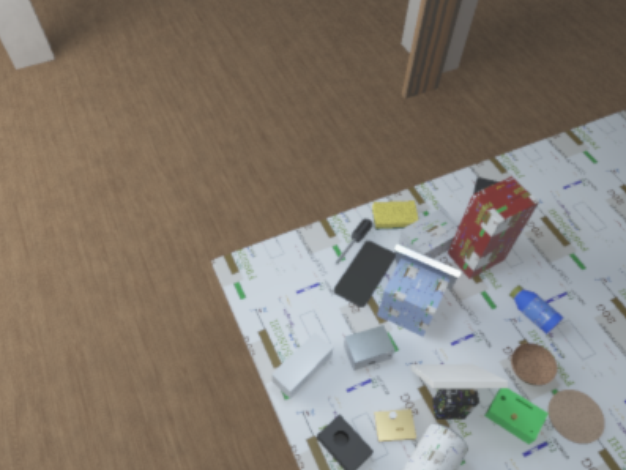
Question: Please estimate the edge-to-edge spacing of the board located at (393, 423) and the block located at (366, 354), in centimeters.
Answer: approximately 8.8 centimeters

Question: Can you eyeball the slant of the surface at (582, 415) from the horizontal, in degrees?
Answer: approximately 0 degrees

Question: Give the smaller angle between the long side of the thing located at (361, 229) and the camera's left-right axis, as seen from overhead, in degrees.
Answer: approximately 56 degrees

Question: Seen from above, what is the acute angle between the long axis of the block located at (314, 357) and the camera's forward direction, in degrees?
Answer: approximately 41 degrees

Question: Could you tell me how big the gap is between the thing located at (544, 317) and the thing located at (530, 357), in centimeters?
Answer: approximately 3.9 centimeters

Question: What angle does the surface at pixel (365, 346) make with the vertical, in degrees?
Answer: approximately 90 degrees

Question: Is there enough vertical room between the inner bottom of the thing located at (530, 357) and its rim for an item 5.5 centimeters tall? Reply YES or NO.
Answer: NO

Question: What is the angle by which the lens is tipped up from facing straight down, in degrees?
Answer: approximately 35 degrees

